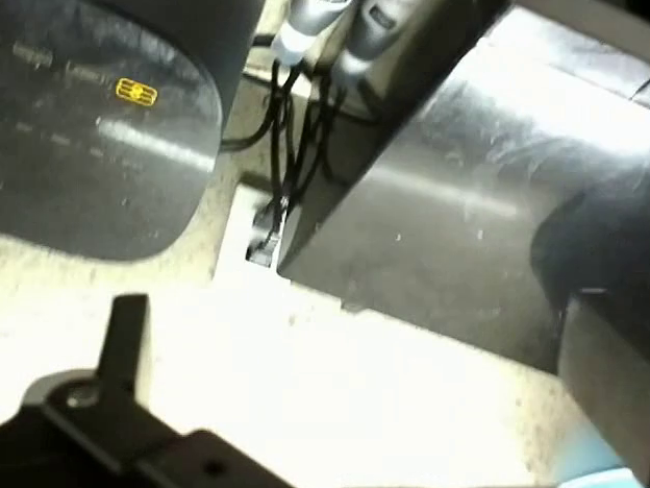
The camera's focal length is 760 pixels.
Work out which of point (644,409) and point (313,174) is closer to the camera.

Point (644,409), by the look of it.

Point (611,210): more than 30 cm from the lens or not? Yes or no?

yes

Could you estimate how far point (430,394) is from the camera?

71.6 cm from the camera.

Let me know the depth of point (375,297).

Close to 62.9 cm.

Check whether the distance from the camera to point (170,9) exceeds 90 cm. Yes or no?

no

